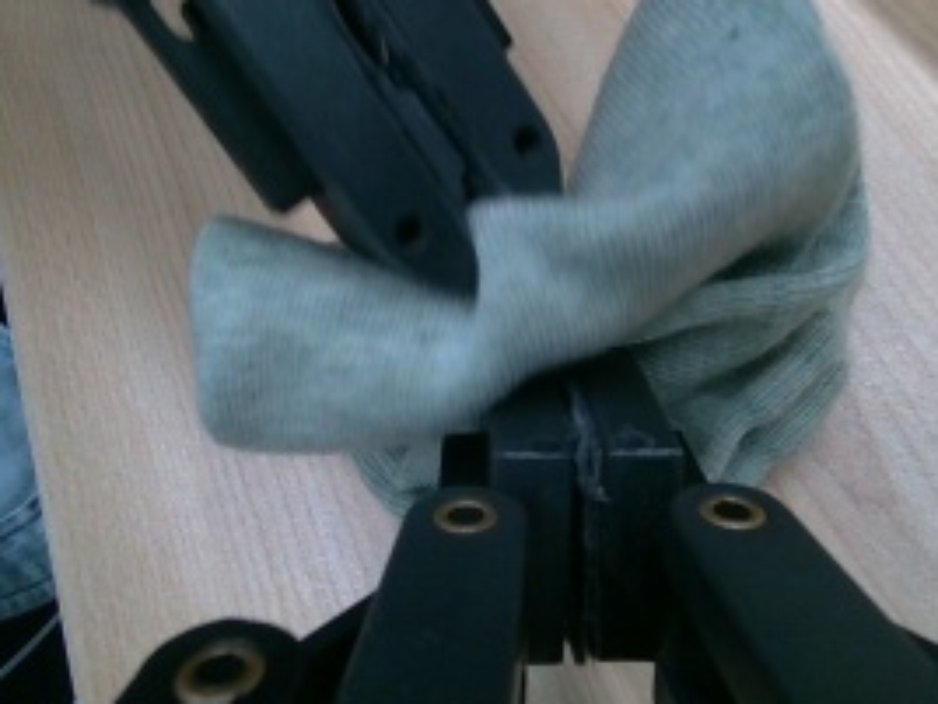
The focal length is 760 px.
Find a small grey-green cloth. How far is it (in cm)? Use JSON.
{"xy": [691, 260], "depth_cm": 6.6}
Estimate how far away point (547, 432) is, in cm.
6.5
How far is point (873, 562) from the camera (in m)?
0.10
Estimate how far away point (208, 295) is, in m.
0.07
